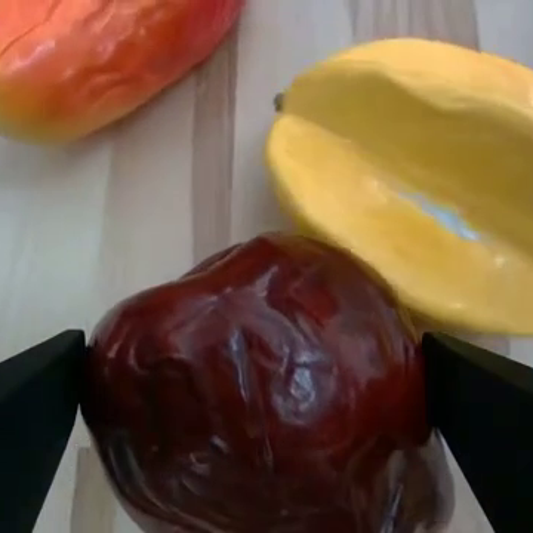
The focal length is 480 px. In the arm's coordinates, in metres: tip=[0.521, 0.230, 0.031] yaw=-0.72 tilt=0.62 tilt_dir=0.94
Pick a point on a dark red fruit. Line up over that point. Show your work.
Dark red fruit: at (256, 388)
Where the gripper would land: (256, 349)
Offset right in the picture ≈ -0.001 m
Offset up in the picture ≈ -0.008 m
Picture right, in the arm's axes = (cos(yaw), sin(yaw)) = (cos(-0.72), sin(-0.72)) = (0.752, -0.659)
Picture up, in the arm's axes = (-sin(yaw), cos(yaw)) = (0.659, 0.752)
Move = offset right · picture right + offset up · picture up = -0.001 · (0.752, -0.659) + (-0.008) · (0.659, 0.752) = (-0.006, -0.005) m
New position = tip + move = (0.521, 0.230) + (-0.006, -0.005) = (0.515, 0.225) m
Length of the move = √((-0.006)² + (-0.005)²) = 0.008 m
Lined up to begin with (within 0.02 m)? 0.008 < 0.02, so yes
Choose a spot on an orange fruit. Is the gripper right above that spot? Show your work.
Orange fruit: at (83, 59)
Where the gripper would land: (256, 349)
Offset right in the picture ≈ -0.045 m
Offset up in the picture ≈ 0.077 m
Picture right, in the arm's axes = (cos(yaw), sin(yaw)) = (cos(-0.72), sin(-0.72)) = (0.752, -0.659)
Picture up, in the arm's axes = (-sin(yaw), cos(yaw)) = (0.659, 0.752)
Move = offset right · picture right + offset up · picture up = -0.045 · (0.752, -0.659) + 0.077 · (0.659, 0.752) = (0.017, 0.088) m
New position = tip + move = (0.521, 0.230) + (0.017, 0.088) = (0.538, 0.318) m
Length of the move = √(0.017² + 0.088²) = 0.090 m
Lined up (within 0.02 m)? 0.090 ≥ 0.02, so no
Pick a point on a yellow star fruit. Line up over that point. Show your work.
Yellow star fruit: at (470, 208)
Where the gripper would land: (256, 349)
Offset right in the picture ≈ 0.048 m
Offset up in the picture ≈ 0.032 m
Picture right, in the arm's axes = (cos(yaw), sin(yaw)) = (cos(-0.72), sin(-0.72)) = (0.752, -0.659)
Picture up, in the arm's axes = (-sin(yaw), cos(yaw)) = (0.659, 0.752)
Move = offset right · picture right + offset up · picture up = 0.048 · (0.752, -0.659) + 0.032 · (0.659, 0.752) = (0.057, -0.008) m
New position = tip + move = (0.521, 0.230) + (0.057, -0.008) = (0.578, 0.222) m
Length of the move = √(0.057² + (-0.008)²) = 0.058 m
Lined up to begin with (within 0.02 m)? 0.058 ≥ 0.02, so no
